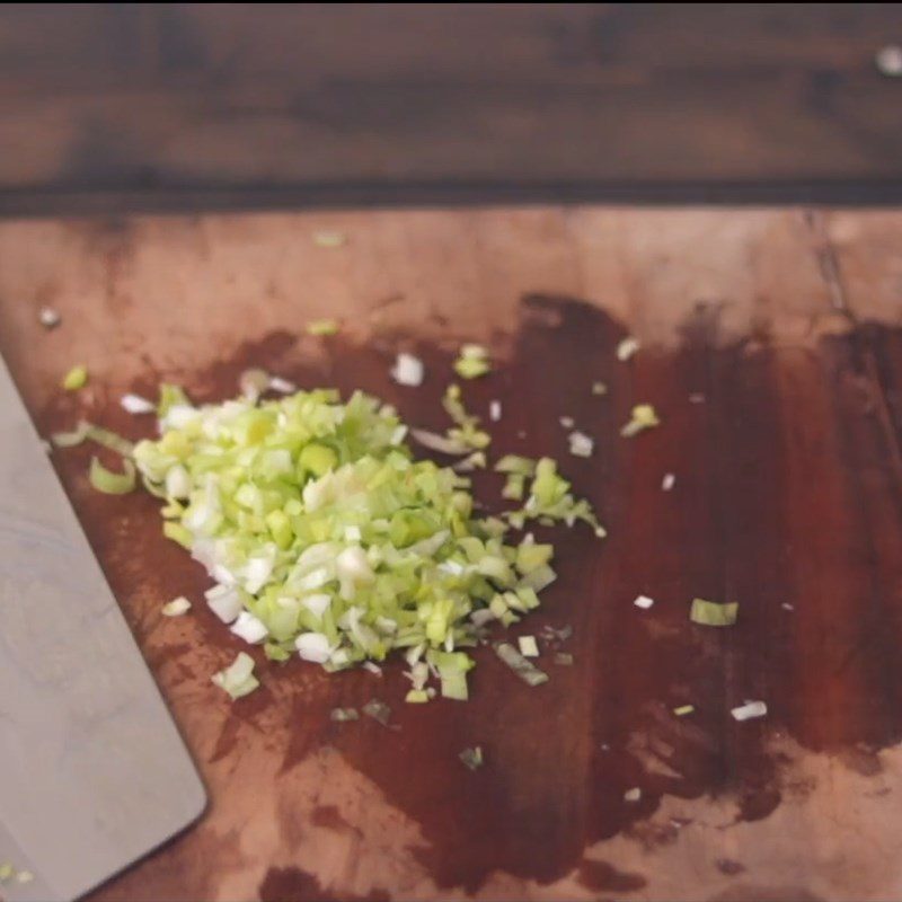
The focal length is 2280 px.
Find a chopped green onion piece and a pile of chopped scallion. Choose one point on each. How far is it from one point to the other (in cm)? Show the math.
Chopped green onion piece: at (93, 436), depth: about 51.6 cm
Pile of chopped scallion: at (343, 529), depth: about 47.4 cm
Gap in the image plane: about 6.2 cm
Depth gap = 51.6 - 47.4 = 4.2 cm
Total distance = sqrt(gap in the image plane^2 + depth gap^2) = sqrt(6.2^2 + 4.2^2) = 7.5 cm
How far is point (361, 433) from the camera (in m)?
0.501
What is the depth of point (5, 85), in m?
0.676
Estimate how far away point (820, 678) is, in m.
0.471
